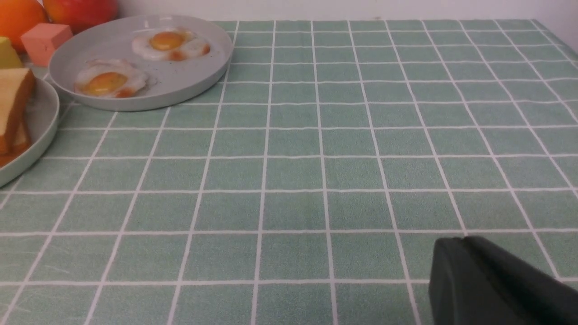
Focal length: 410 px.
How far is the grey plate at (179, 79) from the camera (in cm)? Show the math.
Real size ≈ 18.2 cm
Edge pixels: (48, 70), (230, 56)
Size in pixels = √((230 - 48)² + (70 - 56)²) = 183 px
Depth = focal length · real size / size in pixels = 410 · 18.2 / 183 = 40.8 cm
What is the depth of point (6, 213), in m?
0.30
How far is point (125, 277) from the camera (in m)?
0.26
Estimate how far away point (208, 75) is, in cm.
43.1
